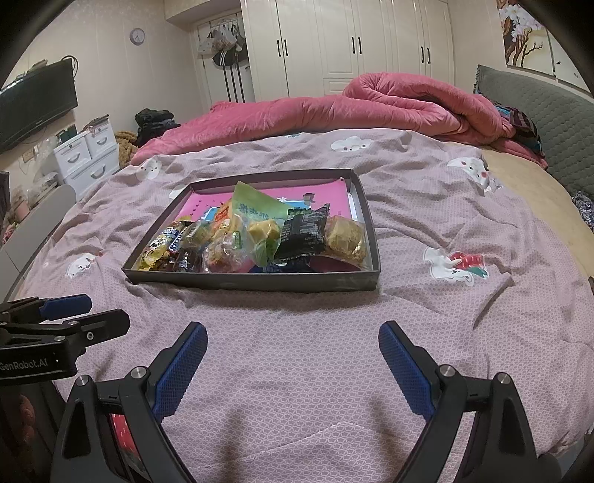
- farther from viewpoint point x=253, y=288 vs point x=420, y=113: Point x=420, y=113
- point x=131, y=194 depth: 17.5in
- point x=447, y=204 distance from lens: 11.1in
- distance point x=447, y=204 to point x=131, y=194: 26.2in
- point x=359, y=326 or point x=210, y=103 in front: Point x=359, y=326
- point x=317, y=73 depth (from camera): 72.4in
